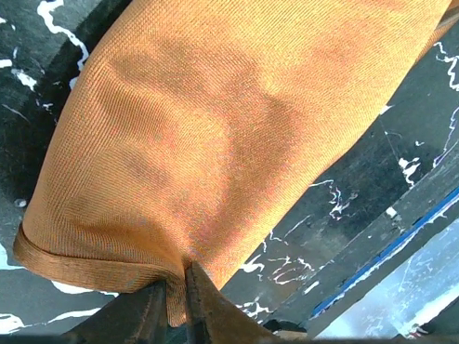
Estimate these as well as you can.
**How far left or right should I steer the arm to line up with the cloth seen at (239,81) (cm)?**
right 1.8

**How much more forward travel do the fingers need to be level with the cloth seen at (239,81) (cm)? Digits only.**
1.2

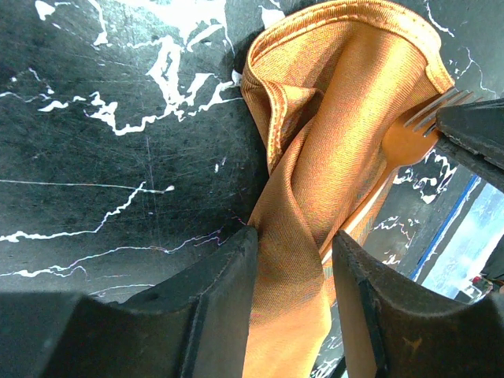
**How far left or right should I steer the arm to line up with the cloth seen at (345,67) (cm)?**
right 1.8

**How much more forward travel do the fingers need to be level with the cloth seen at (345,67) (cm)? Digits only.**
2.3

